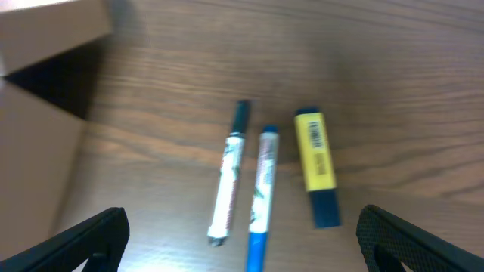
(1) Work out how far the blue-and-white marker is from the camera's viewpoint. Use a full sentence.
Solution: The blue-and-white marker appears at a camera distance of 0.240 metres.
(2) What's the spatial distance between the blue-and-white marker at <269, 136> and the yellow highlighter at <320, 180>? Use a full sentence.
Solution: A string stretched from the blue-and-white marker at <269, 136> to the yellow highlighter at <320, 180> would measure 0.062 metres.
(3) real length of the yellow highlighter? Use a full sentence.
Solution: Judging from the image, the yellow highlighter is about 0.113 metres long.
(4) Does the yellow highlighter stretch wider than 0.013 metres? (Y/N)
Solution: Y
